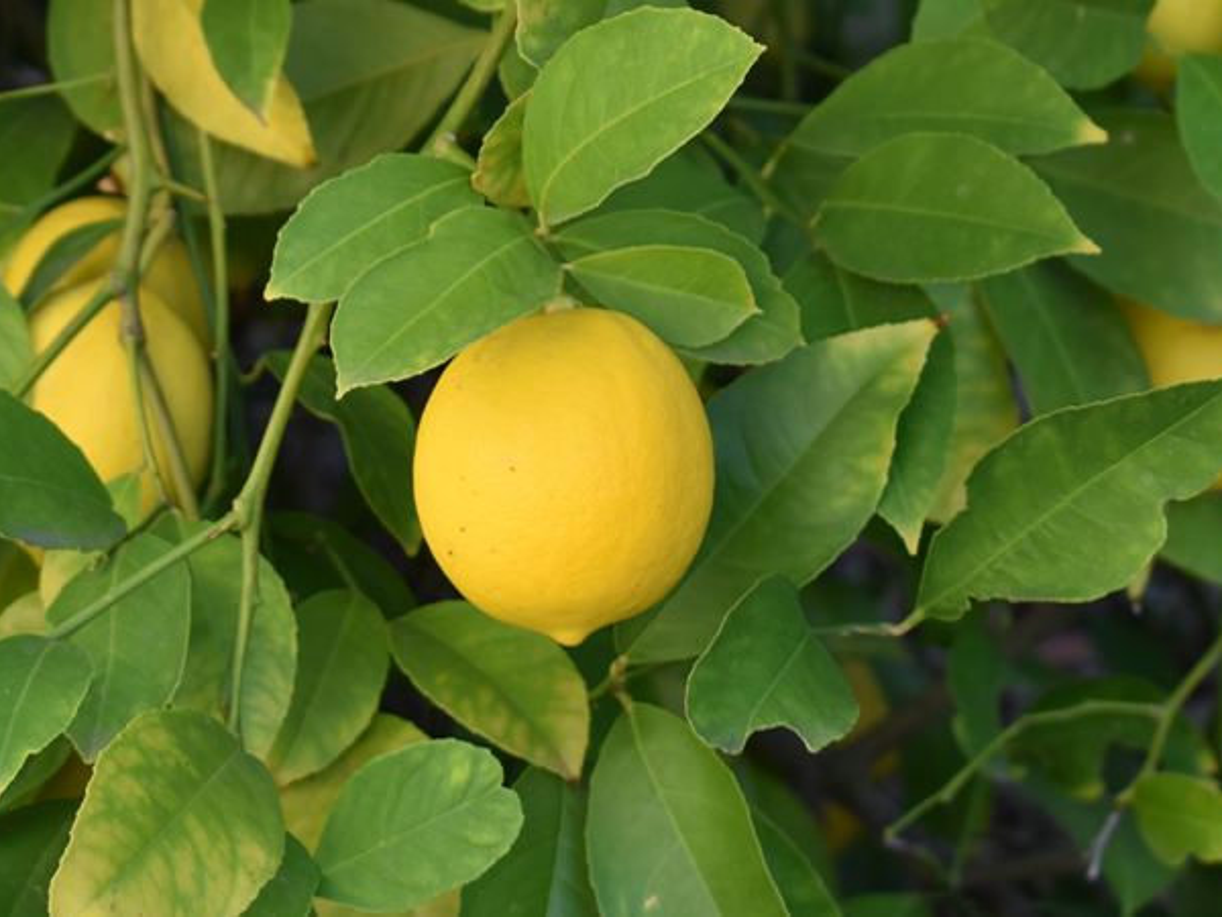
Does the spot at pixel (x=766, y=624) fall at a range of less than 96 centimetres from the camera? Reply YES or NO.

YES.

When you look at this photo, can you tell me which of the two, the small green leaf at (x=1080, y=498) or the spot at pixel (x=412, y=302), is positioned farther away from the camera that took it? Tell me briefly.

That would be the small green leaf at (x=1080, y=498).

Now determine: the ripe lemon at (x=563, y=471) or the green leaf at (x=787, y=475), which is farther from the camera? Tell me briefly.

I think the green leaf.

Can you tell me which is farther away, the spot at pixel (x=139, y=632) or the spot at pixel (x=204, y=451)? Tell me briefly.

That would be the spot at pixel (x=204, y=451).

